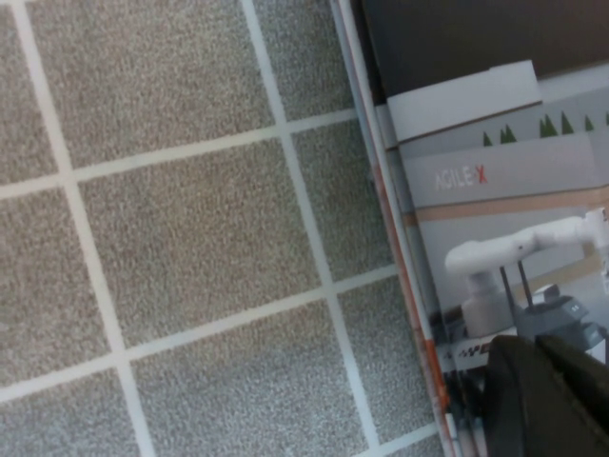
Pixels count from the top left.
Depth reading at the point near (495, 190) (inches)? Number only.
5.3

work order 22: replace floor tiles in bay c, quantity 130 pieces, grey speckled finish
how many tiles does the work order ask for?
it asks for 130 pieces.

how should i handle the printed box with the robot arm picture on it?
hold it by both sides and lift it gently so the printed surface doesn't get scuffed or bent.

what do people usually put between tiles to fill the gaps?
grout

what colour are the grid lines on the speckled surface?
they're a pale off-white.

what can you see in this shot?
there's a speckled surface with a grid of pale lines, a flat printed item showing a robot arm, and something dark in the bottom right corner.

